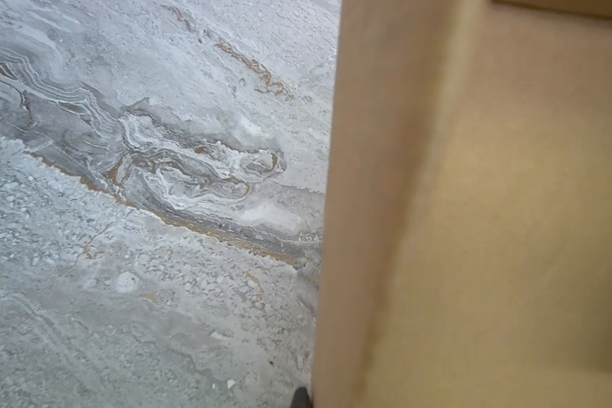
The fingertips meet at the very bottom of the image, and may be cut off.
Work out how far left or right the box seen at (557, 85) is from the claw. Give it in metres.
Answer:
right by 0.092 m
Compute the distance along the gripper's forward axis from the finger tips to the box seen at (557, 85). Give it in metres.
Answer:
0.068 m
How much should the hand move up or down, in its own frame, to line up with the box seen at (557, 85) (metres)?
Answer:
up by 0.077 m
